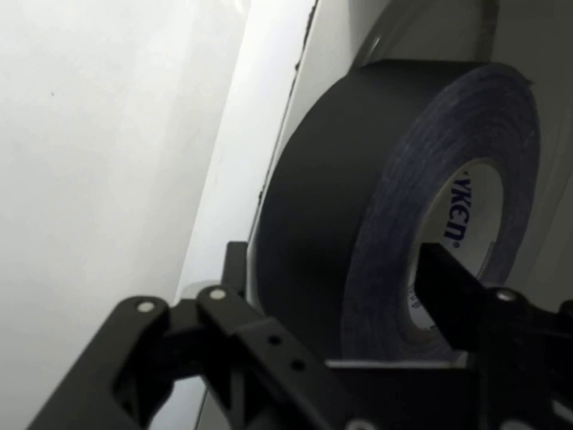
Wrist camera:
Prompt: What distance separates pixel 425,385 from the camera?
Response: about 92 millimeters

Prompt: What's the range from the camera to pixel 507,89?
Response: about 182 millimeters

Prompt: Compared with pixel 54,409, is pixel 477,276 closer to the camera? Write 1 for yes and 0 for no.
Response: 0

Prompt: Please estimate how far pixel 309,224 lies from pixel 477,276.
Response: about 113 millimeters

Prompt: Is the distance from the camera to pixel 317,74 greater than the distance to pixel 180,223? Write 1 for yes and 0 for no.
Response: 0

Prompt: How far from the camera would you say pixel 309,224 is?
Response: about 161 millimeters

